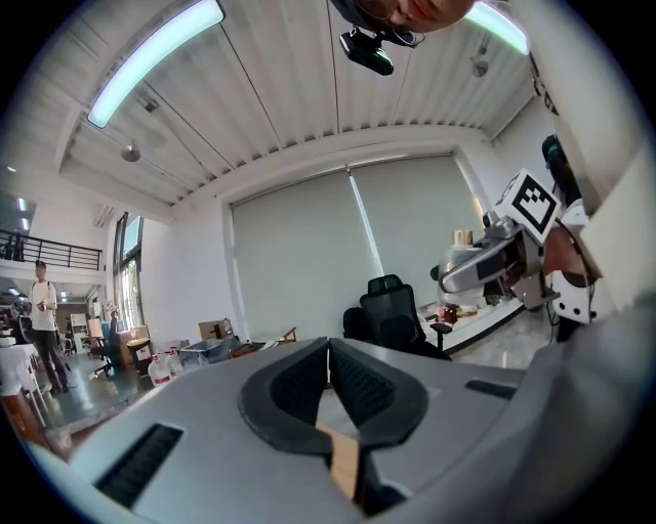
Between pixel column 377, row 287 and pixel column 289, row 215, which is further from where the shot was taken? pixel column 289, row 215
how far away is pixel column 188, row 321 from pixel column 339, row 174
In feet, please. 10.1 ft
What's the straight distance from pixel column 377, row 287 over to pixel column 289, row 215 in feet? 4.6 ft
